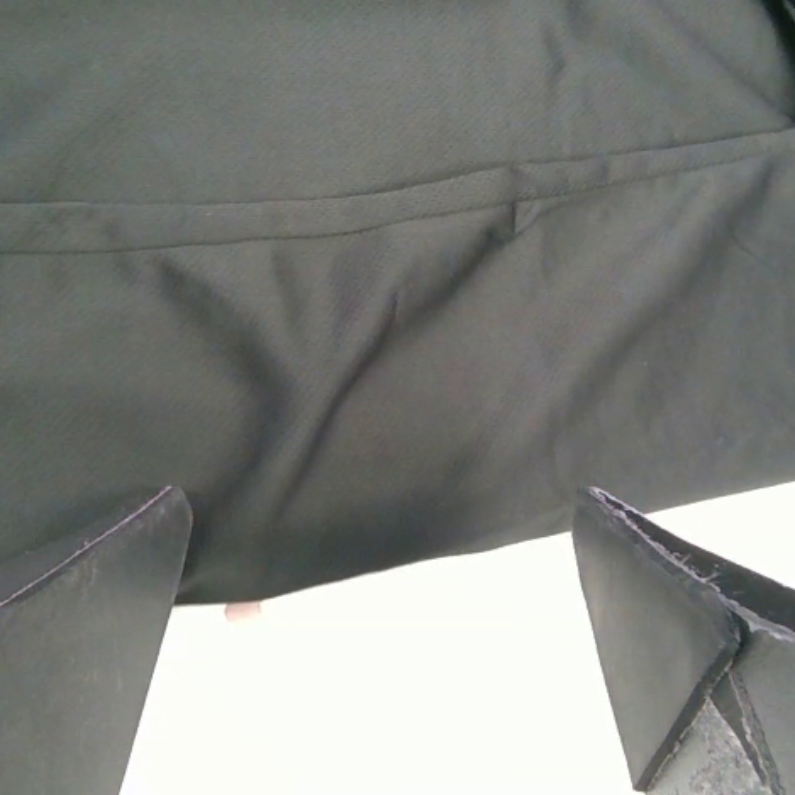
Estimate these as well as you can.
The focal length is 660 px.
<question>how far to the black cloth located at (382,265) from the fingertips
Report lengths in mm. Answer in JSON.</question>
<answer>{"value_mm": 71}</answer>
